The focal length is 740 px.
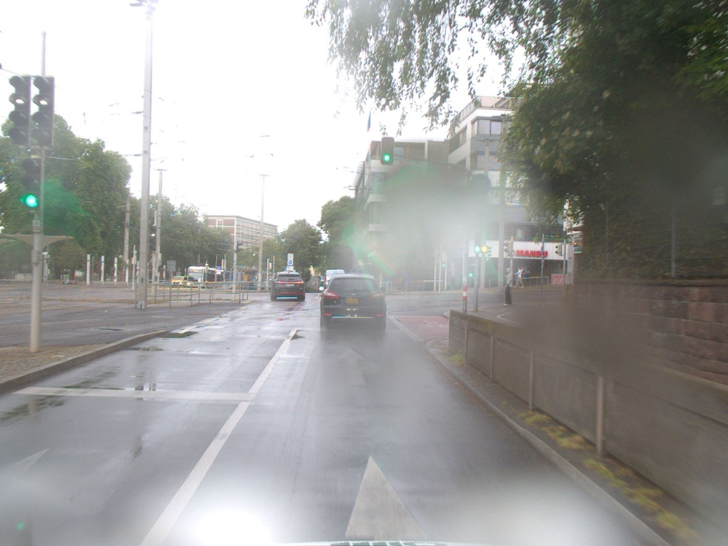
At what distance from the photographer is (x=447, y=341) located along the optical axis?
16146mm

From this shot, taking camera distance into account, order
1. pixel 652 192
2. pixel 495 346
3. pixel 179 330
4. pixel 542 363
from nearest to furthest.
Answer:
pixel 542 363 → pixel 495 346 → pixel 652 192 → pixel 179 330

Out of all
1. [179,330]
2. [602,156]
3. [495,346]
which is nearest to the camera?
[495,346]

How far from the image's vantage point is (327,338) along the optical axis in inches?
657

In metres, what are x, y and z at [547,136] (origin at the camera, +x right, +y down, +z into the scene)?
(2.98, -2.10, 11.98)

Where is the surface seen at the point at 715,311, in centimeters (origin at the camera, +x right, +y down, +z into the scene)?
(428, 45, 907)

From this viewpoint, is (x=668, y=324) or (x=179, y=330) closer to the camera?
(x=668, y=324)

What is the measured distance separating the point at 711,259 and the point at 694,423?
544 centimetres

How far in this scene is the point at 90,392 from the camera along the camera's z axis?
8437 mm

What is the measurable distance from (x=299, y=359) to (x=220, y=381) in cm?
260

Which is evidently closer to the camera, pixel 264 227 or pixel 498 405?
pixel 498 405

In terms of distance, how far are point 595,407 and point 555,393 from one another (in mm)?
1127

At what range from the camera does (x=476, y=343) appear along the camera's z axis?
38.6 feet

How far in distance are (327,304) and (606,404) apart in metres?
13.5

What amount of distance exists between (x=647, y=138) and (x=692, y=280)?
2.27m

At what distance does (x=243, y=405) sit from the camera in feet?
26.2

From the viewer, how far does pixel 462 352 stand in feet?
40.8

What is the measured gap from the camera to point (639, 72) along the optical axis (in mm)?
10090

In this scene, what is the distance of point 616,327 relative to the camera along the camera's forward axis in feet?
40.1

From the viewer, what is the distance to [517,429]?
7.11 metres

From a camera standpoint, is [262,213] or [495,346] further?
[262,213]

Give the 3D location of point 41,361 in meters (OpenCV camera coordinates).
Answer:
(-4.53, 1.18, 10.26)

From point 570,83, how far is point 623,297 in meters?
3.35
